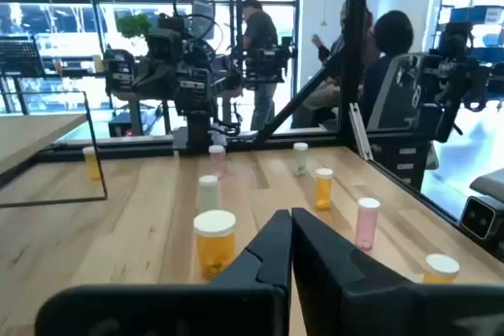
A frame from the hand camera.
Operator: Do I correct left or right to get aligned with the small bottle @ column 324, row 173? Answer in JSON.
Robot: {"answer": "right"}
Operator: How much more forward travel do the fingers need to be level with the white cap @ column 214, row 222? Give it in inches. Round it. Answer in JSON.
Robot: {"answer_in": 8}
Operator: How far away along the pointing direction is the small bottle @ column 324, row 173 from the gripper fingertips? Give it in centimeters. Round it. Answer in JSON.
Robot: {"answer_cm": 36}
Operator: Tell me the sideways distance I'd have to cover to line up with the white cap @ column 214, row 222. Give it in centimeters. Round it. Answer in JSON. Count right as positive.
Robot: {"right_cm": -6}
